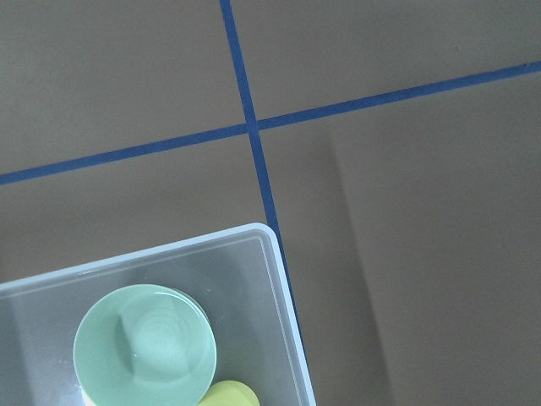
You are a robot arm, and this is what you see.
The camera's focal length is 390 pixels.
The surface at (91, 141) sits 37.3 centimetres from the camera.
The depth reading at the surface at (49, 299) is 37.1 centimetres.
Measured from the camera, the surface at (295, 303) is 37.0 centimetres away.
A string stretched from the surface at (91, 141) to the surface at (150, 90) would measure 7.4 centimetres.
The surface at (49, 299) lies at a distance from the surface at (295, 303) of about 23.3 centimetres.
